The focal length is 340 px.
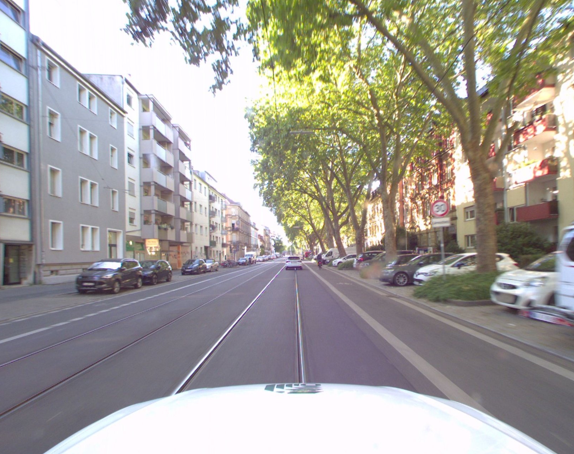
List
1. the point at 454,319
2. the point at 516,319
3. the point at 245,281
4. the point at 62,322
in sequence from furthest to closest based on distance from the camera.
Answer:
the point at 245,281 > the point at 62,322 > the point at 454,319 > the point at 516,319

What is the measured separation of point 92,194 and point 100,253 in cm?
446

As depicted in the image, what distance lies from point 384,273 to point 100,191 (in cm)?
2248

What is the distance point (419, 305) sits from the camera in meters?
10.1

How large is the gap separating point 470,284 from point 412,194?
41195 mm

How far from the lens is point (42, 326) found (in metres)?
8.10

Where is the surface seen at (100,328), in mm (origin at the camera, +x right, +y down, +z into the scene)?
(-4067, 2198, 7370)

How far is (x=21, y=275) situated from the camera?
63.2ft

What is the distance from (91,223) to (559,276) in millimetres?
27349

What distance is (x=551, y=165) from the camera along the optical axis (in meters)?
22.1

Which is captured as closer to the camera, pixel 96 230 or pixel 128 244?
pixel 96 230

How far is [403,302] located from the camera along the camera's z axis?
10.6 meters

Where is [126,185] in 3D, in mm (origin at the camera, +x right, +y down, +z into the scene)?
(-14665, -3598, 31843)

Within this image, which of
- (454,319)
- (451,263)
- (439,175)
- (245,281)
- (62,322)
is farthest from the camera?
(439,175)

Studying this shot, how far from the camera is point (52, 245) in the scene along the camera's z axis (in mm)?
21924

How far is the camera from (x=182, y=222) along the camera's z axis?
4697cm

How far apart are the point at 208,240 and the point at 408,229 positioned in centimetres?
3300

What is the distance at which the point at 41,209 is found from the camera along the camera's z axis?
2043cm

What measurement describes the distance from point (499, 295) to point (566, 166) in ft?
61.8

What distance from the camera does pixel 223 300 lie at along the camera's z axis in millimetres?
11529

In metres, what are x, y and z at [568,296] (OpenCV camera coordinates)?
(4.91, 1.20, 5.90)

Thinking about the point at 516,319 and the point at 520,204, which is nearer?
the point at 516,319

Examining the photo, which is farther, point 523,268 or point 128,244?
point 128,244
